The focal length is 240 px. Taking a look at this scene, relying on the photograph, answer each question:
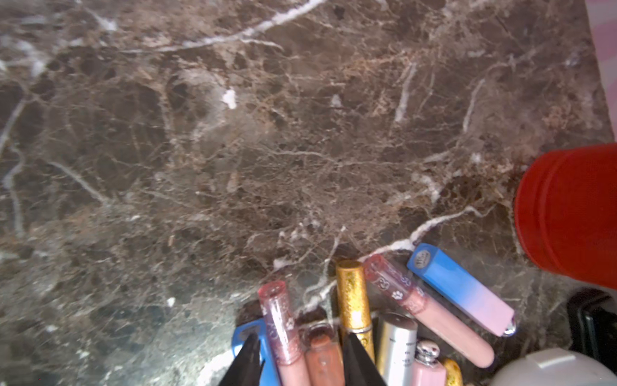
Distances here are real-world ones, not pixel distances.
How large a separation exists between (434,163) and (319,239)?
0.097m

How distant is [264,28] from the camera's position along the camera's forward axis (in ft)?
0.494

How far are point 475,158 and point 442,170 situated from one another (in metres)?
0.029

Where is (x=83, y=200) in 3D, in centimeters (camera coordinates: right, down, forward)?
(-12.8, 0.4, 13.0)

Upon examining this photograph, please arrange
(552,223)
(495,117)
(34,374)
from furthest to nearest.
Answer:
(495,117) > (552,223) > (34,374)

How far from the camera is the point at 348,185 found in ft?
0.528

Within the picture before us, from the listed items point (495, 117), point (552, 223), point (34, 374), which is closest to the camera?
point (34, 374)

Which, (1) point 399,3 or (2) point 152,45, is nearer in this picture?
(2) point 152,45

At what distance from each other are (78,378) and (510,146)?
1.041ft

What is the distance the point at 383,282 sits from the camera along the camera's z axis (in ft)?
0.493

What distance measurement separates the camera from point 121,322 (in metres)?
0.134

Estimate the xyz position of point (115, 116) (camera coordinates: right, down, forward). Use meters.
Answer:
(-0.112, -0.042, 0.134)

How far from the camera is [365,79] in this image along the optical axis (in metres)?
0.164

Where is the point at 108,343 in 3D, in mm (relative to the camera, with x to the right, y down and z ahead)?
(-115, 80, 132)

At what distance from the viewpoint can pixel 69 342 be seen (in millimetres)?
129

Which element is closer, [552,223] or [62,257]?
[62,257]

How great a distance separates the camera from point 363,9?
0.537 ft

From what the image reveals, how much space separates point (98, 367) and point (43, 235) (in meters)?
0.076

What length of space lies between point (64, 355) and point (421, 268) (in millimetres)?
215

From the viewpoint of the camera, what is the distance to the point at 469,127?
0.588 ft

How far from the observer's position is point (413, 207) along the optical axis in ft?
0.559

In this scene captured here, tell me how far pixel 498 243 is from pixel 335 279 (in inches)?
5.07
